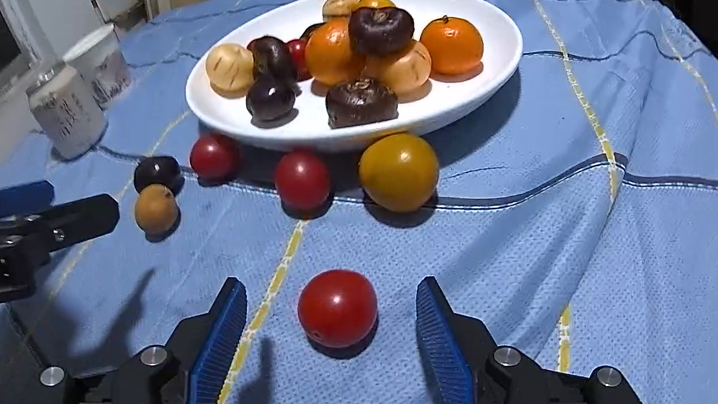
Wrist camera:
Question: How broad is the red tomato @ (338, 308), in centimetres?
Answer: 3.0 centimetres

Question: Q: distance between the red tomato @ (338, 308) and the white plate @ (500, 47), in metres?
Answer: 0.216 metres

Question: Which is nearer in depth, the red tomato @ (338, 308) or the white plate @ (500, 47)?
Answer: The red tomato

